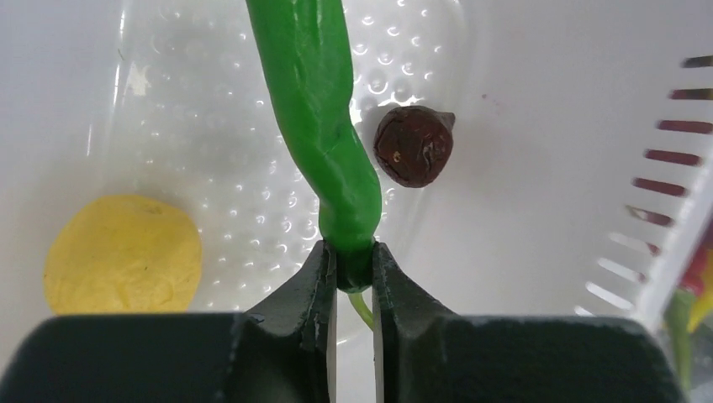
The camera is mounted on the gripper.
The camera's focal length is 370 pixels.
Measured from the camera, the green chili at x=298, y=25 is 3.7 inches away.
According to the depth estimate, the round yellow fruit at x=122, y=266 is 7.0 inches from the camera.
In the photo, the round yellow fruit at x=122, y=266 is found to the left of the gripper.
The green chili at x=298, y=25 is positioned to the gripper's left.
